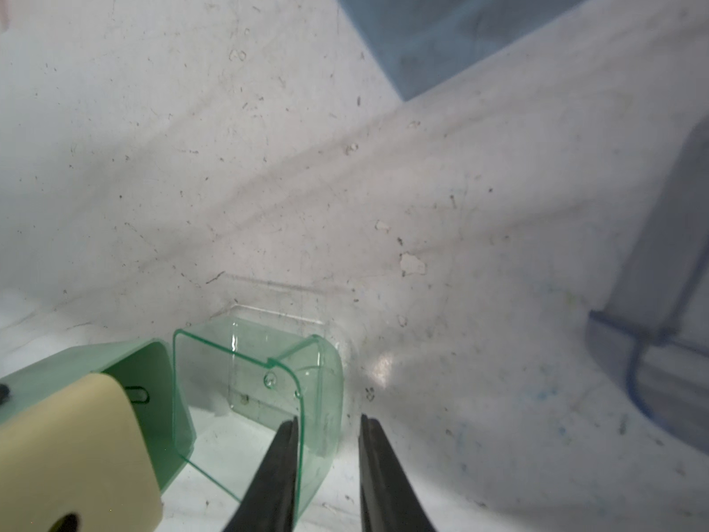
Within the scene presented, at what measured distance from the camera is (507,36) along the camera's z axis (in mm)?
81

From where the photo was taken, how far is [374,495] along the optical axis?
69 mm

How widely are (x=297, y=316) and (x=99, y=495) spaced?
7.6 cm

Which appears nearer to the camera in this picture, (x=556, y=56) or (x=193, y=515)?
(x=556, y=56)

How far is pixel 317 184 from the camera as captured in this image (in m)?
0.111

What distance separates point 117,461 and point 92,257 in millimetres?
138

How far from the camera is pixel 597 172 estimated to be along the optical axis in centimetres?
8.3

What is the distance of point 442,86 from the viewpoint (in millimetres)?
93

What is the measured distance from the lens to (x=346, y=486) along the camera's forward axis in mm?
121

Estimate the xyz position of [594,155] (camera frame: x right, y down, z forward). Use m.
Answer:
(0.061, -0.027, 0.083)

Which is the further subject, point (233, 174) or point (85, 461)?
point (233, 174)

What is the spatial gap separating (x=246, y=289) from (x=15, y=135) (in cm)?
22.1

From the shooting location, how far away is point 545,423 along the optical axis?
9.4 cm

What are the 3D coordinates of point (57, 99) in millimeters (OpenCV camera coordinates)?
(-181, -94, 165)

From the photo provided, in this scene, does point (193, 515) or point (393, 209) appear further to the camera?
point (193, 515)

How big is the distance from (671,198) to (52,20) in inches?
11.48

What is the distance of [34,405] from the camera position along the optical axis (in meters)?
0.072

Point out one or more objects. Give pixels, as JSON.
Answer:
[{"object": "clear green tray", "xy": [256, 369]}]
